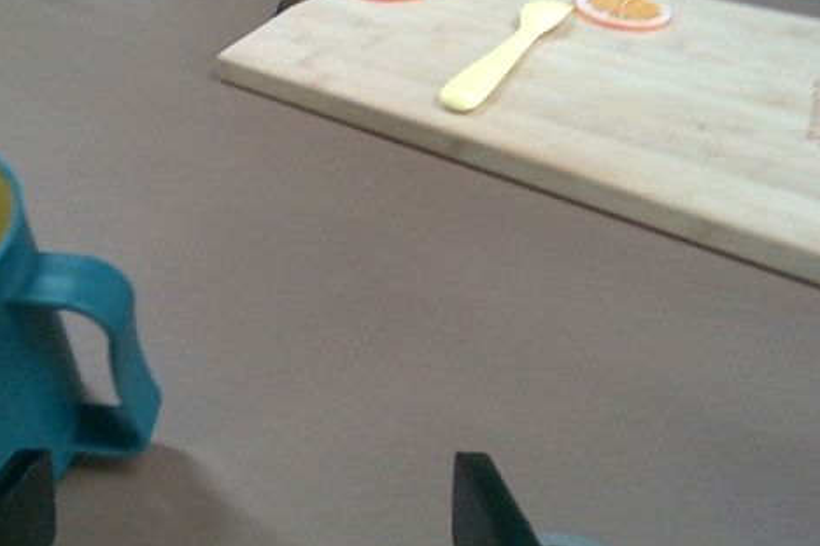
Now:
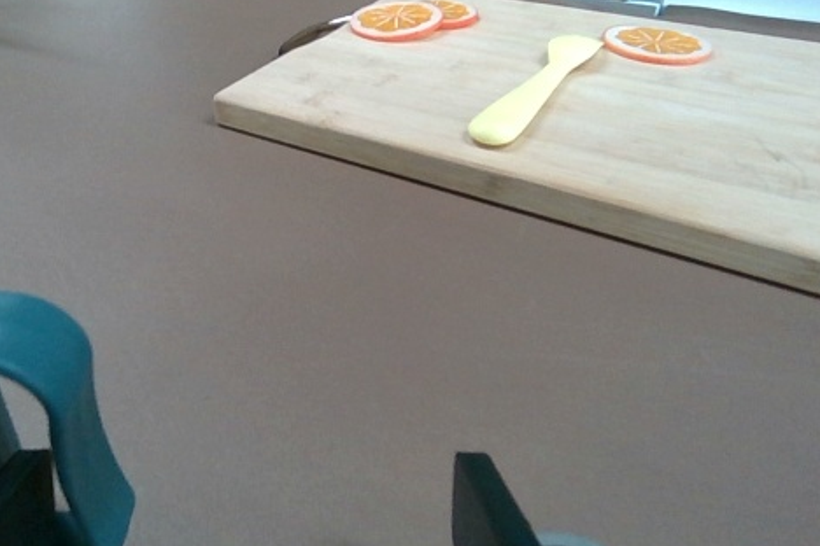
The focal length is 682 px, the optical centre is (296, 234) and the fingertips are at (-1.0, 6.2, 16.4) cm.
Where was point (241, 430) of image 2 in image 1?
[241, 348]
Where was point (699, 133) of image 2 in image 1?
[641, 102]
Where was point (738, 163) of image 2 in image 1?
[666, 132]
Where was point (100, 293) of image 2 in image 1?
[125, 234]
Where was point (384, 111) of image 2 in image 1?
[369, 73]
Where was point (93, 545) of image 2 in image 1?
[133, 426]
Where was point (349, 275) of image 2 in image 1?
[330, 224]
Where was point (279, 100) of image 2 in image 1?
[276, 61]
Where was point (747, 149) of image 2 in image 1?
[677, 118]
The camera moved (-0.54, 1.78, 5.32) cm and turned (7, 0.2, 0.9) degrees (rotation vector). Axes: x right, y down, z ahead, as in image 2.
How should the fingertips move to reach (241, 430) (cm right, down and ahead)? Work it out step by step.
Same point in image 1: (241, 348)
Lens distortion: small
Without the rotation = (241, 348) rotated by (-7, -0.2, -0.9) degrees = (240, 437)
Shift in y = 437 − 430 = 7 px, too small to triangulate
Depth ≈ 20.1 cm
Right of the camera = (x − centre x) × depth ÷ focal length = (241 − 296) × 20.1 ÷ 682 = -1.6 cm
Down from the camera = (y − centre y) × depth ÷ focal length = (430 − 234) × 20.1 ÷ 682 = 5.8 cm
Offset = (right, down, depth) − fingertips = (-1.6, 5.8, 20.1) − (-1.0, 6.2, 16.4) = (-0.6, -0.4, 3.7) cm
Between the fingers? no
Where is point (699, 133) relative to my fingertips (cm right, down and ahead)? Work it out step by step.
Same point in image 1: (641, 102)
Lens distortion: small
Without the rotation = (641, 102) rotated by (-7, -0.2, -0.9) degrees = (631, 182)
Shift in x = 631 − 699 = -68 px
Pixels from centre = 631 − 296 = 335 px
Depth = (focal length × move right − pixels from centre × move ahead) ÷ shift = (682 × (-0.54) − 335 × 5.32) ÷ (-68) = (-368.28 − 1782.2) ÷ (-68) = -2150.48 ÷ (-68) = 31.6 cm
Right of the camera ≈ 18.9 cm
Down from the camera ≈ -4.7 cm
Offset = (right, down, depth) − fingertips = (18.9, -4.7, 31.6) − (-1.0, 6.2, 16.4) = (19.9, -10.9, 15.2) cm
Between the fingers? no
